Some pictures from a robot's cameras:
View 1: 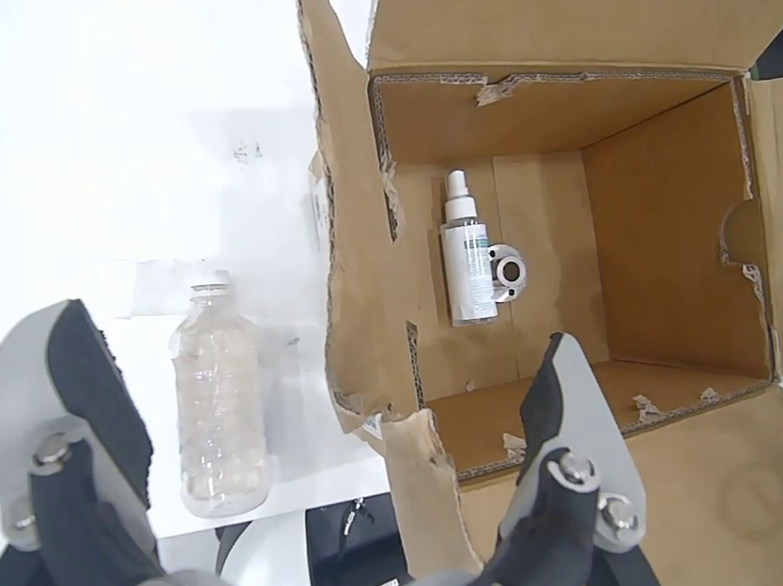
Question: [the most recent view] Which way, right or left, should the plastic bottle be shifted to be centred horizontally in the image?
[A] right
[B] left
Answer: A

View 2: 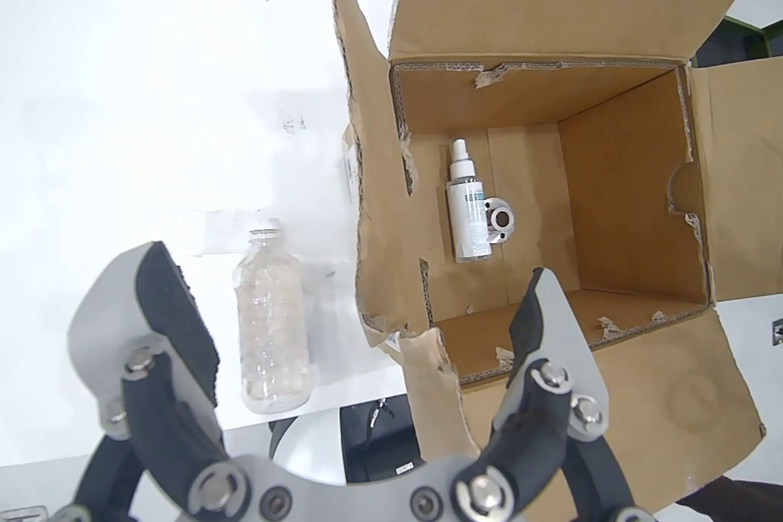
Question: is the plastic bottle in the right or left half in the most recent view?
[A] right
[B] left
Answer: B

